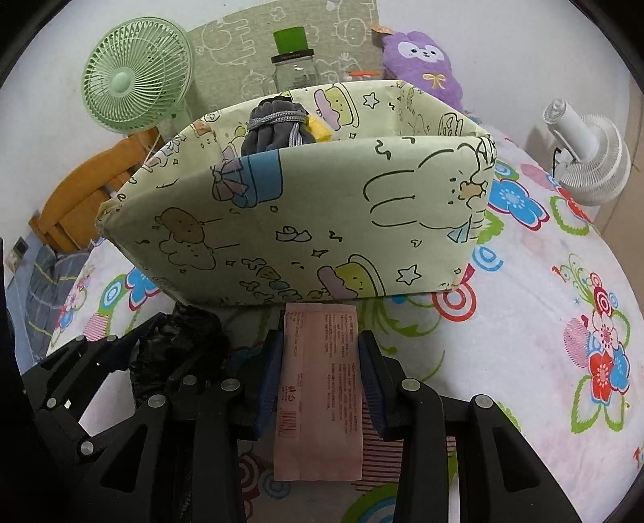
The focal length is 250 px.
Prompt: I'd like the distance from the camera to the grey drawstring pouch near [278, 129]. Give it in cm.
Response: That's 13.3 centimetres.

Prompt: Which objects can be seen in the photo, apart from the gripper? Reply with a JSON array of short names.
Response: ["green fan", "white fan", "fabric bin", "dark drawstring pouch", "pink packet", "clear jar with green lid", "purple plush toy", "black plastic bag", "wooden chair", "floral tablecloth"]

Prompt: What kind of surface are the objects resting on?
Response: A table with a floral cloth

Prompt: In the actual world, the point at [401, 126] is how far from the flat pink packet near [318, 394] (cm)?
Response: The distance is about 19.5 centimetres.

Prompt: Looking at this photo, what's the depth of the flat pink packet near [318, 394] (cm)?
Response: Somewhere near 10.1 centimetres.

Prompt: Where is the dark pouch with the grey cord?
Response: In the fabric bin

